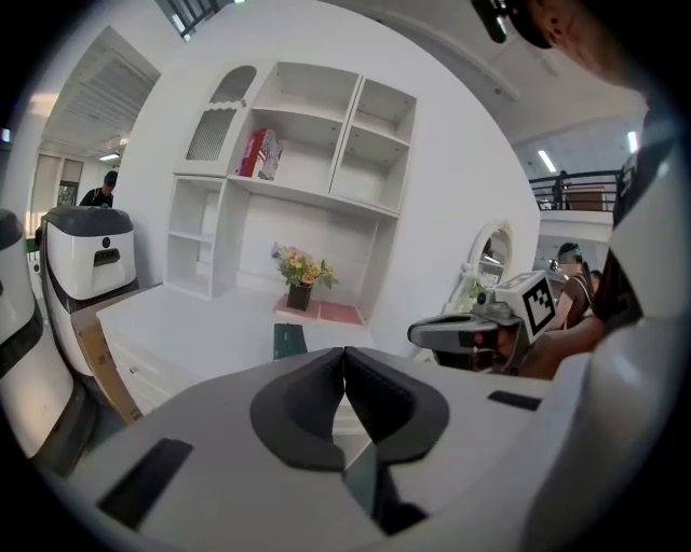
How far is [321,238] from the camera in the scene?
2.754ft

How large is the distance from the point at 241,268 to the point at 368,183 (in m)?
0.834

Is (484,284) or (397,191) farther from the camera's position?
(484,284)

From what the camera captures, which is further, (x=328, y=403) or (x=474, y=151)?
(x=474, y=151)

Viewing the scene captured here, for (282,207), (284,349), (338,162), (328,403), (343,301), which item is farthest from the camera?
(343,301)

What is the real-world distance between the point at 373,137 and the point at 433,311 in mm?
1086

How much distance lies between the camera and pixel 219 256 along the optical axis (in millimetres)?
597

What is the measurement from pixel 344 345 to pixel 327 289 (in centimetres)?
38.3

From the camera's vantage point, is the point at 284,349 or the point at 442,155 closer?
the point at 284,349

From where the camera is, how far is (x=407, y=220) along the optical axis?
33.81 inches

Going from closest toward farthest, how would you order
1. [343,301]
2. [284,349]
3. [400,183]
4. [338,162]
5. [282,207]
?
[284,349]
[338,162]
[400,183]
[282,207]
[343,301]

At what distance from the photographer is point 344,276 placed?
89.7 cm

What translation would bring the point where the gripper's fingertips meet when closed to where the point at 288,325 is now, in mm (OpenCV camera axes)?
(-175, 110, 359)

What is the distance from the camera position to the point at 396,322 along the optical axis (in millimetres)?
999

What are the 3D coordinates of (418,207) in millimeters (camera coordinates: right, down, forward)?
(429, -370, 852)

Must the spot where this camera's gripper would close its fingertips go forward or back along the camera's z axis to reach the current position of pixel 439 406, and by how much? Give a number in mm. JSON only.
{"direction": "back", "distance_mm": 67}

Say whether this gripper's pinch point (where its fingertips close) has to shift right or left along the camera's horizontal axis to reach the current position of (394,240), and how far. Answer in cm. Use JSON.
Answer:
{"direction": "right", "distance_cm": 19.9}

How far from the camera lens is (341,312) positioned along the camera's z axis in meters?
0.811

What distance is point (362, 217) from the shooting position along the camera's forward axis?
2.756 feet

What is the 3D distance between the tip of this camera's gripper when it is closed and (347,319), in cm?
65.5

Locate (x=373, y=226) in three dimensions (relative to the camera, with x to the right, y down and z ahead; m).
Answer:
(0.160, -0.245, 0.861)

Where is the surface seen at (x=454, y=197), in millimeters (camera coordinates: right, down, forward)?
(706, -475, 873)

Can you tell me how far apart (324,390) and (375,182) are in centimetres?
92.7

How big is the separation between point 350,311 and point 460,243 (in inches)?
33.85

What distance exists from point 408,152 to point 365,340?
2.635 ft

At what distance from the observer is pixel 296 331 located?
0.447 m

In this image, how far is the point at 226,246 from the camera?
0.632 m
